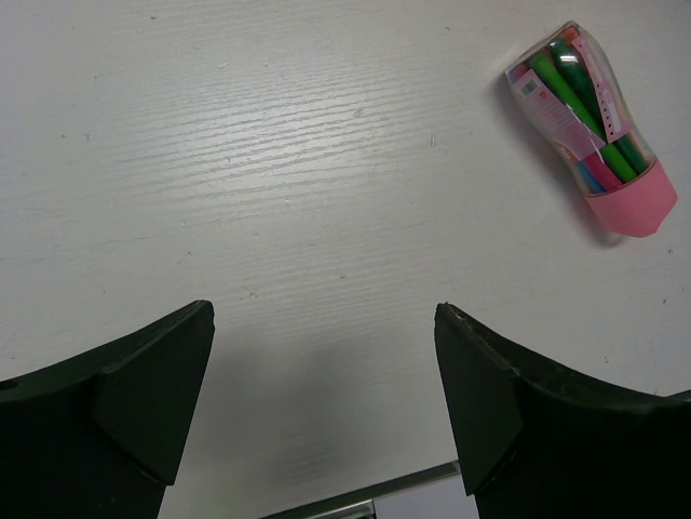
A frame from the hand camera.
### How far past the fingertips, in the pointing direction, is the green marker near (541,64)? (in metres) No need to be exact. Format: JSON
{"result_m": 0.15}

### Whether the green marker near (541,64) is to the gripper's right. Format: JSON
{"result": true}

